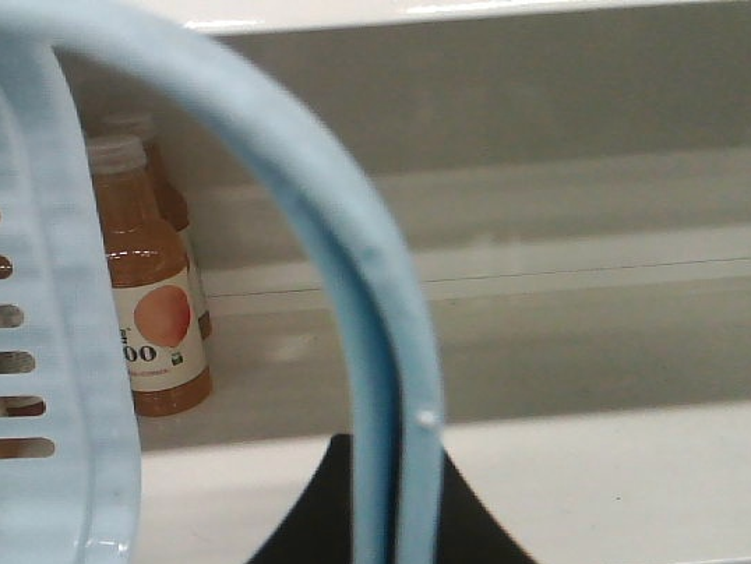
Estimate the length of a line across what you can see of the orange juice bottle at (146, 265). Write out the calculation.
Actual size ≈ 19.2 cm
Edges: (120, 135), (177, 412)
Apparent size = √((177 - 120)² + (412 - 135)²) = 283 px
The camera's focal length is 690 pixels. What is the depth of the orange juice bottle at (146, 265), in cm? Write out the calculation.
Depth = focal length × actual size / apparent size = 690 × 19.2 / 283 = 46.8 cm
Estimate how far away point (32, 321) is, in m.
0.220
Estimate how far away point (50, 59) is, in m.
0.192
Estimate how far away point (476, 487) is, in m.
0.404
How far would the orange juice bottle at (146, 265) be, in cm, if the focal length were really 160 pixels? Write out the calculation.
Depth = focal length × actual size / apparent size = 160 × 19.2 / 283 = 10.9 cm
